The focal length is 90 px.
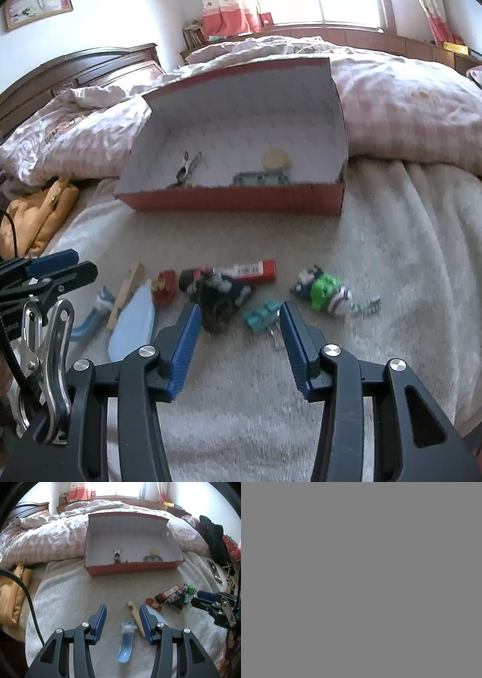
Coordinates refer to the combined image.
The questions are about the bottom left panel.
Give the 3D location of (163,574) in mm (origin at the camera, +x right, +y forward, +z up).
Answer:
(119, 249, 26)

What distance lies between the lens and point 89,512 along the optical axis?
1.339 feet

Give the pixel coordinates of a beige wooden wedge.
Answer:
(135, 616)

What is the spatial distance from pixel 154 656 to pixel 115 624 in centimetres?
9.4

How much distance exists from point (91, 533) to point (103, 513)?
0.09 metres

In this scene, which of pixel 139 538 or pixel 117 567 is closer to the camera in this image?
pixel 117 567

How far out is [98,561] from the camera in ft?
0.81

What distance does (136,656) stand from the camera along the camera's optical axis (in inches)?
4.62

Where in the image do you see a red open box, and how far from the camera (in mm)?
[132,570], 232 mm

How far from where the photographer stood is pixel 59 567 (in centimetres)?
25.0

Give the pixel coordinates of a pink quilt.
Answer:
[45, 536]

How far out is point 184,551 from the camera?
34.5cm

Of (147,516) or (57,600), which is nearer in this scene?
(57,600)

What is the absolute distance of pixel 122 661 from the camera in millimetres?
93

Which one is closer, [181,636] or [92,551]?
[181,636]

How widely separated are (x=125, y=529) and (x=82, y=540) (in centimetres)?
15.4

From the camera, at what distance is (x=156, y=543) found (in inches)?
11.75

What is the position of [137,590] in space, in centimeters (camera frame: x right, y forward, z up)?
(3.4, 20.8, -1.7)

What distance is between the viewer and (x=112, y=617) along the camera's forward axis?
16.5 centimetres

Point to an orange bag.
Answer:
[13, 590]

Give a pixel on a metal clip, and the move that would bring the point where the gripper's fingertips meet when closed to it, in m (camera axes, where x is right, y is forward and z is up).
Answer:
(116, 552), offset (-0.017, 0.121, 0.121)

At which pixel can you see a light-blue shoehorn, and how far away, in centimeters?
[126,641], 12.6 centimeters

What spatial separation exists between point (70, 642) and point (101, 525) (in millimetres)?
308
